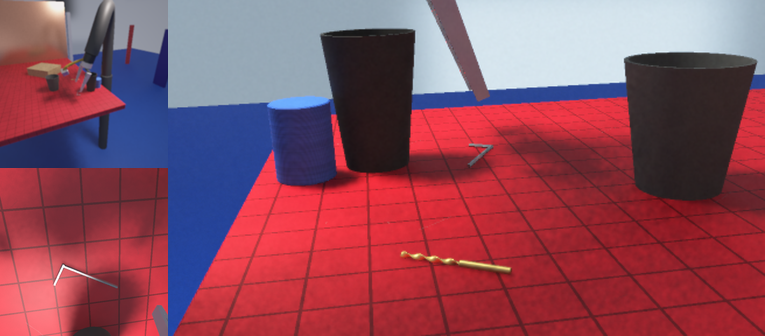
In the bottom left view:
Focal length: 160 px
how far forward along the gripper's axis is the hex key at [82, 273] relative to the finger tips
4.7 centimetres
